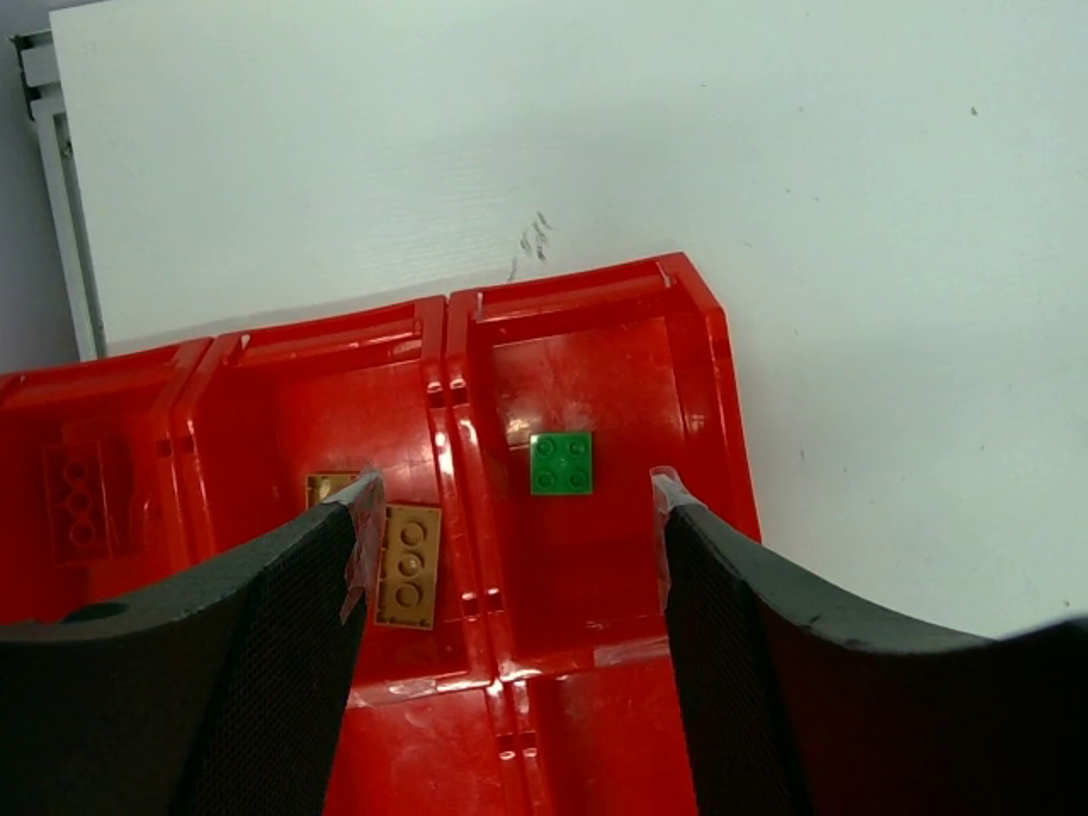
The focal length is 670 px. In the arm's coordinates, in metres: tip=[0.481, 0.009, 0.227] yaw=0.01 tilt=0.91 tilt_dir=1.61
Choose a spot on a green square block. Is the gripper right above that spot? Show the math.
Green square block: pixel (561, 458)
Spot straight below the gripper: (546, 458)
Error right in the image ~ 0.007 m
Error up in the image ~ 0.000 m
Image right, in the arm's axes = (cos(yaw), sin(yaw)) = (cos(0.01), sin(0.01)) = (1.000, 0.010)
Image up, in the arm's axes = (-sin(yaw), cos(yaw)) = (-0.010, 1.000)
Move = error right * image right + error up * image up = 0.007 * (1.000, 0.010) + 0.000 * (-0.010, 1.000) = (0.007, 0.000) m
Goal = tip + move = (0.481, 0.009) + (0.007, 0.000) = (0.488, 0.009) m
Distance to move = sqrt(0.007**2 + 0.000**2) = 0.007 m
Lined up (within 0.02 m)? 0.007 < 0.02, so yes
